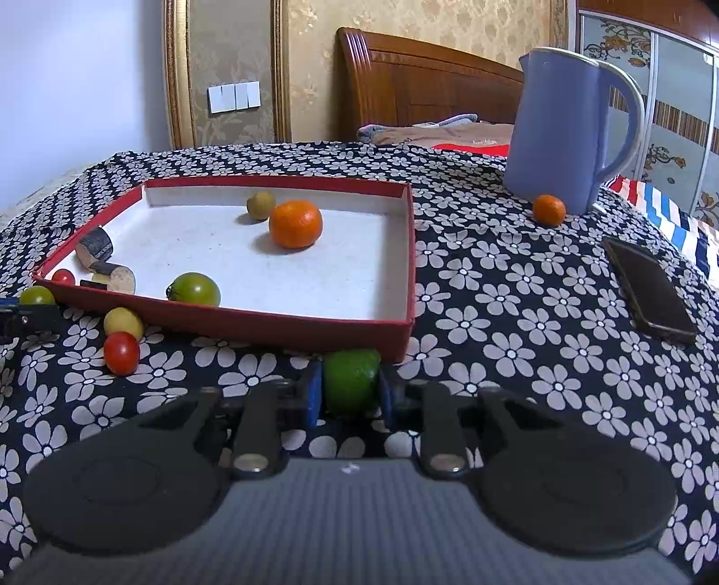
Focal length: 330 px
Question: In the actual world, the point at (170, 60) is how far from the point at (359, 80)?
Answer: Roughly 67.7 cm

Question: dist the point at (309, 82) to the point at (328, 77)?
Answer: Roughly 8.5 cm

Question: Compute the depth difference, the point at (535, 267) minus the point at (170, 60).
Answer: Roughly -46.7 cm

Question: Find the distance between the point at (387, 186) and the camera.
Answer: Roughly 31.5 cm

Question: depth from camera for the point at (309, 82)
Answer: Roughly 107.8 cm

